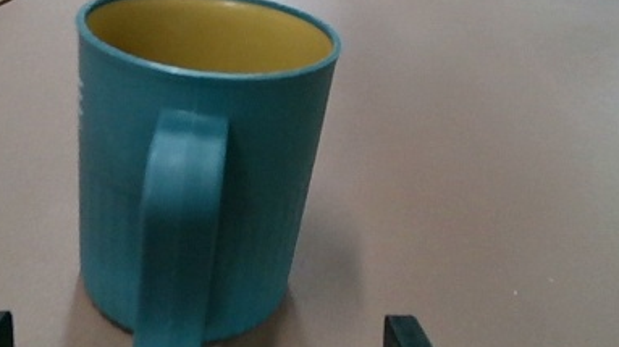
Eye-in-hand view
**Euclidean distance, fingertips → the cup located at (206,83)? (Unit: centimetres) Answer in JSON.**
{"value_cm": 6.4}

